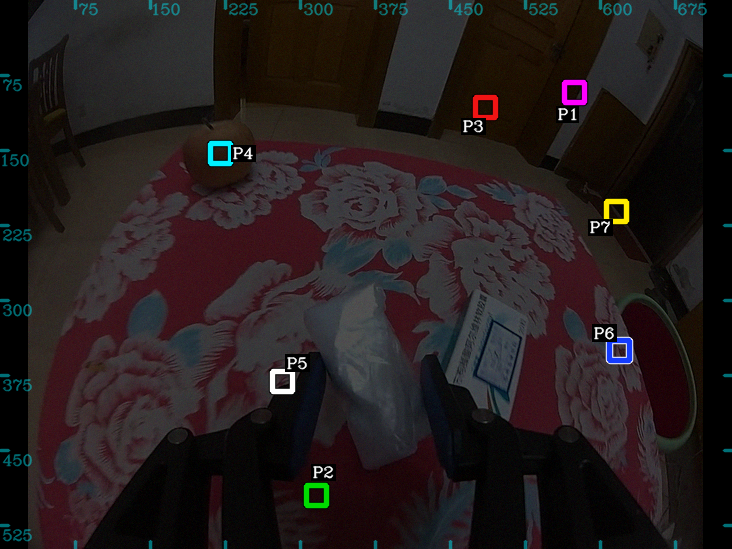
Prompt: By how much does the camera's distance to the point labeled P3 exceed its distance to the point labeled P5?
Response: The camera's distance to the point labeled P3 is greater than its distance to the point labeled P5 by 158.7 cm.

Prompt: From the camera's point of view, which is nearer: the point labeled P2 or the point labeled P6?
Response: Of the point labeled P6 and the point labeled P2, the one nearer the lens is the point labeled P2.

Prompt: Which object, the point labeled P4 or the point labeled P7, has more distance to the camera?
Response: Comparing the point labeled P4 with the point labeled P7, the object at greater depth is the point labeled P7.

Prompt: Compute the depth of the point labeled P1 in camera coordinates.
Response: The depth of the point labeled P1 is 134.4 cm.

